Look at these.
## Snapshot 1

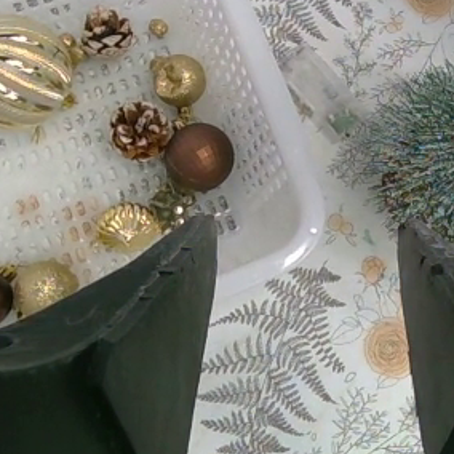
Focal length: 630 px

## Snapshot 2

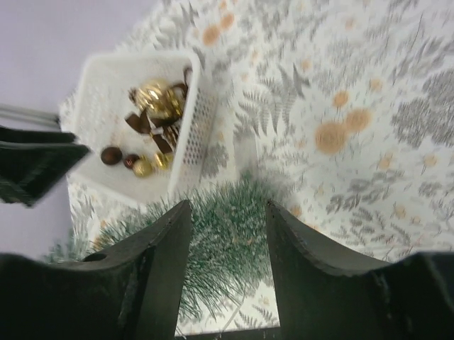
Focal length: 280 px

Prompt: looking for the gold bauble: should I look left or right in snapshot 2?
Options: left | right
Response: left

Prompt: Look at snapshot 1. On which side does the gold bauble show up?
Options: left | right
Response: left

